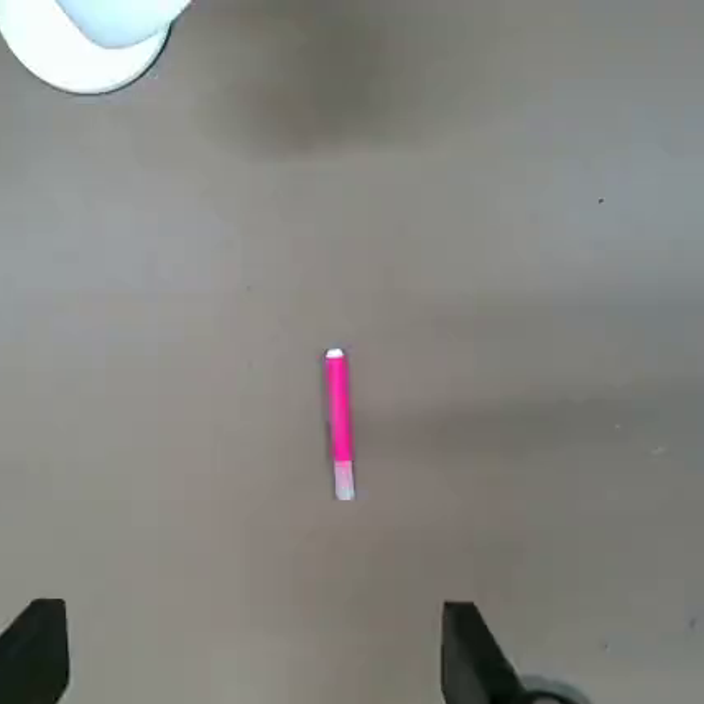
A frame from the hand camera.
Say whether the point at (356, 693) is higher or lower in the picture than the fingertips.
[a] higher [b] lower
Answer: b
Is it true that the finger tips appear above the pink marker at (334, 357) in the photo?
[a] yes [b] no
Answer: b
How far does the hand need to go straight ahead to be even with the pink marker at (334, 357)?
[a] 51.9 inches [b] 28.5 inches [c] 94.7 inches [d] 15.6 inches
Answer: d
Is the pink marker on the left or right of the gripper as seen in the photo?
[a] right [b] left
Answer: a
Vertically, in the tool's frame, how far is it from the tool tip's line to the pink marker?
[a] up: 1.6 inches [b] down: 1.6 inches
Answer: a
